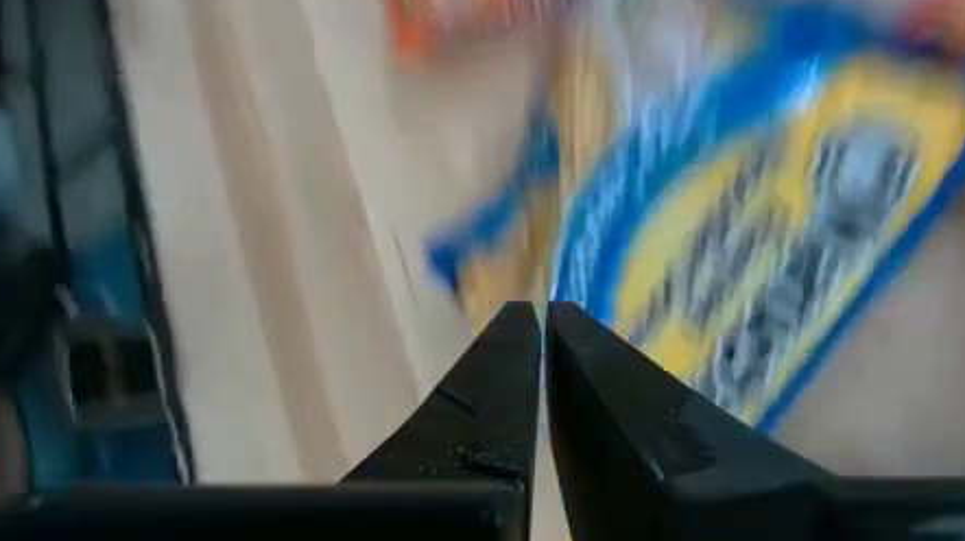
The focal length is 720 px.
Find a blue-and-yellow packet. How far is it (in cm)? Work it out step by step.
Position in the image: (763, 199)
Endpoints: (667, 100), (889, 277)
Apparent size = √((889 − 667)² + (277 − 100)²) = 284 px
True size ≈ 6.7 cm
Depth = focal length × true size ÷ apparent size = 720 × 6.7 ÷ 284 = 17.0 cm
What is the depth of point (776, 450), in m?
0.06
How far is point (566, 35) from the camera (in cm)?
24.1
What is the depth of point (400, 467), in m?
0.06
